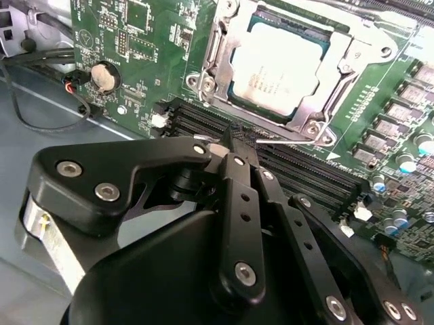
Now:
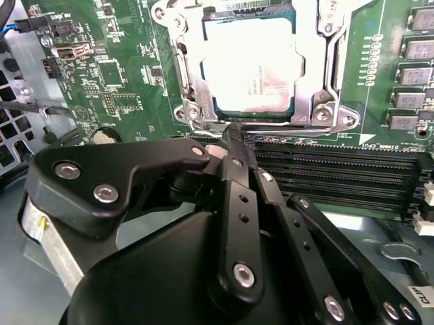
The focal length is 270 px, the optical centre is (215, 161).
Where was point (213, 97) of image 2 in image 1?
[232, 81]
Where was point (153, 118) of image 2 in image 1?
[163, 74]
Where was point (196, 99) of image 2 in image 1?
[216, 76]
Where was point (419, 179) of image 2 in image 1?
[357, 197]
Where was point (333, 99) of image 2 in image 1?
[324, 121]
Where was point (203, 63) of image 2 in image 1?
[235, 49]
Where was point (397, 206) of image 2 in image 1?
[331, 211]
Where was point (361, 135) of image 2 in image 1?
[331, 153]
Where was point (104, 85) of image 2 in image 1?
[125, 23]
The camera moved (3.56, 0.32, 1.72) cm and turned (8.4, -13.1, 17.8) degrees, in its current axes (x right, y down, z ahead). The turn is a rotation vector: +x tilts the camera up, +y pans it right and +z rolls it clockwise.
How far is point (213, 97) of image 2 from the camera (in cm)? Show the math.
Same point in image 1: (232, 81)
Lens distortion: small
With the camera's turn undone = (232, 81) rotated by (-8.4, 13.1, -17.8) degrees = (274, 109)
Disparity in x = 274 - 213 = 61 px
Pixels from centre = 274 - 215 = 59 px
Depth = (focal length * move right - pixels from centre * move ahead) / disparity = (270 * 3.56 - 59 * 1.72) / 61 = (961.2 - 101.48) / 61 = 859.72 / 61 = 14.1 cm
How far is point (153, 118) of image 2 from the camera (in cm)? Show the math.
Same point in image 1: (163, 74)
Lens distortion: small
With the camera's turn undone = (163, 74) rotated by (-8.4, 13.1, -17.8) degrees = (208, 127)
Disparity in x = 208 - 153 = 55 px
Pixels from centre = 208 - 215 = -7 px
Depth = (focal length * move right - pixels from centre * move ahead) / disparity = (270 * 3.56 - (-7) * 1.72) / 55 = (961.2 - (-12.04)) / 55 = 973.24 / 55 = 17.7 cm
